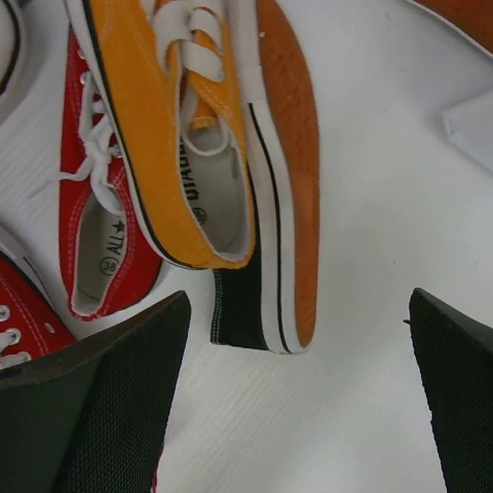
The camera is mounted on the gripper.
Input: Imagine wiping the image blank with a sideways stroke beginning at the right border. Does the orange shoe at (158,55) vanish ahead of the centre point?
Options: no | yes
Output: no
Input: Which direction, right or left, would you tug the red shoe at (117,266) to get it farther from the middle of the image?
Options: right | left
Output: left
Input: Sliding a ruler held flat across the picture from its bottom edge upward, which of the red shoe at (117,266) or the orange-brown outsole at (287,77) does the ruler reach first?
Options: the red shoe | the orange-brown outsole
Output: the red shoe
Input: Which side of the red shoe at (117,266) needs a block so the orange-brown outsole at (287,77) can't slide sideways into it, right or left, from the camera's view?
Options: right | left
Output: right
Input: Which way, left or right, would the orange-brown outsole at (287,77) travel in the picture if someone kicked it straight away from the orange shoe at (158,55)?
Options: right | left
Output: right
